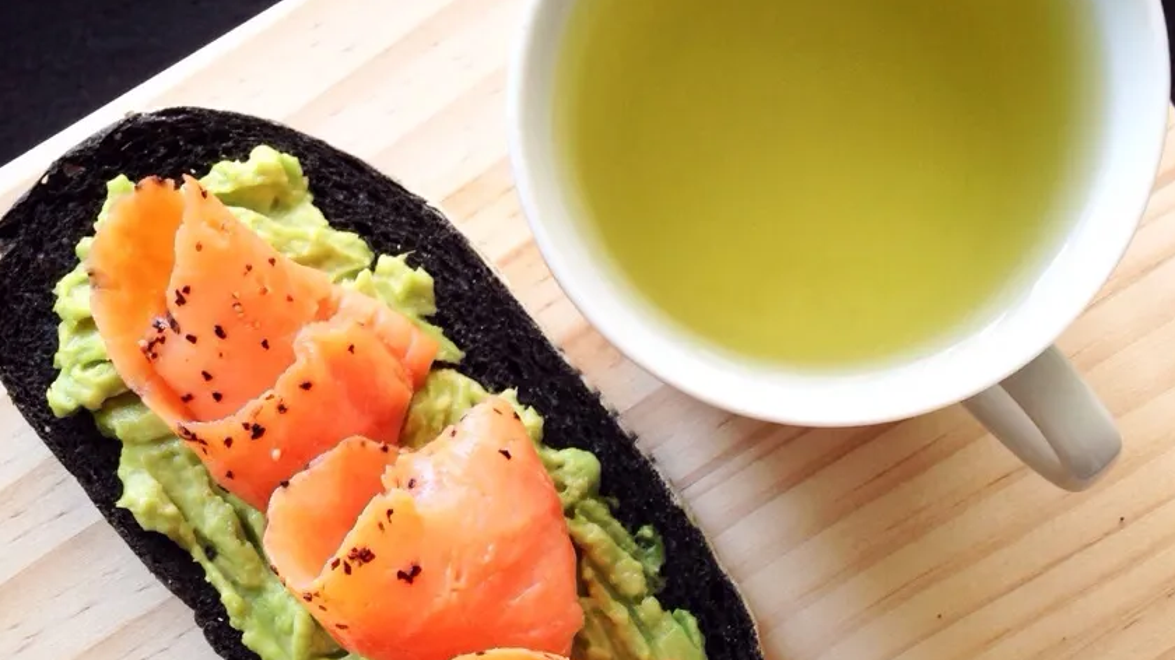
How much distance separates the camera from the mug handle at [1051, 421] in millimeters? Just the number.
282
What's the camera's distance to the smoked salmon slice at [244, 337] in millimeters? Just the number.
306
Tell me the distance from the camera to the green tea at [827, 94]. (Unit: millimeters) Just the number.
293
